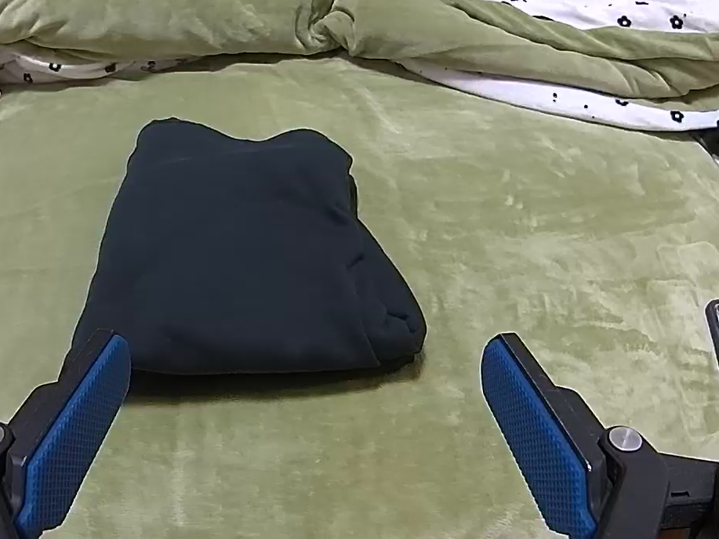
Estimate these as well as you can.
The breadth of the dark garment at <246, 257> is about 262 mm.
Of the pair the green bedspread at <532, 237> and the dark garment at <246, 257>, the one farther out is the green bedspread.
